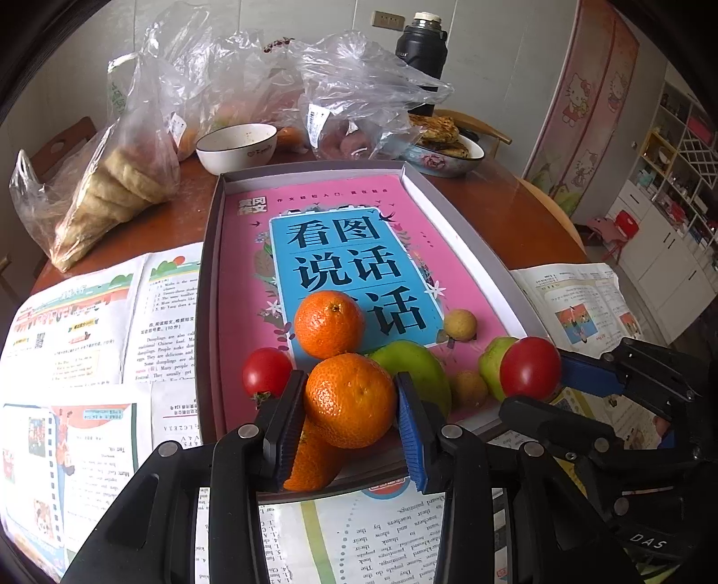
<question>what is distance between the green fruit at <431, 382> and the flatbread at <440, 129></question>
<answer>I'd say 0.399m.</answer>
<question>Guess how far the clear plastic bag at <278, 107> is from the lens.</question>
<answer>Around 0.344m.</answer>
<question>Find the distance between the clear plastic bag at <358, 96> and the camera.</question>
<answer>Looks like 0.279m.</answer>
